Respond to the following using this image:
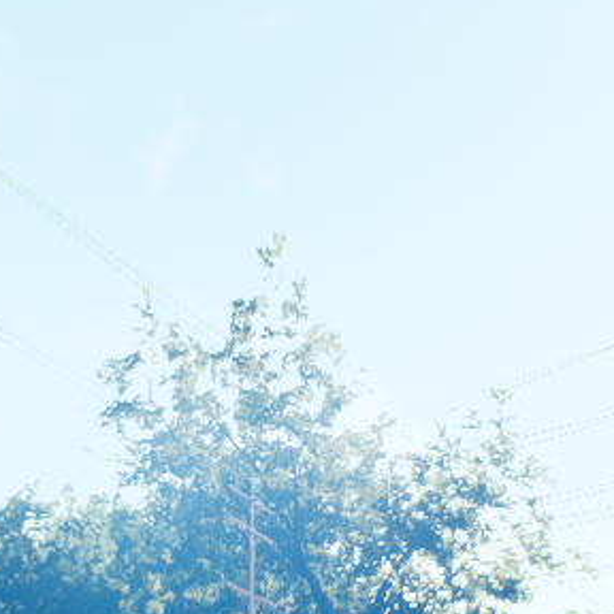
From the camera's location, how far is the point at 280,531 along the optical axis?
99.7 ft

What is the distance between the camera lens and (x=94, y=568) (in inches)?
2167

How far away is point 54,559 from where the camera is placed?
184ft

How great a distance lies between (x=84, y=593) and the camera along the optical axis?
5553cm

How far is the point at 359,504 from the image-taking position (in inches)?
1222

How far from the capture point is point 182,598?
5201 cm

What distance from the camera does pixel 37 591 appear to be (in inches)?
2170

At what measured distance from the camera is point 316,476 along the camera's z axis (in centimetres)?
2591

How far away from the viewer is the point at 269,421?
30.5 meters
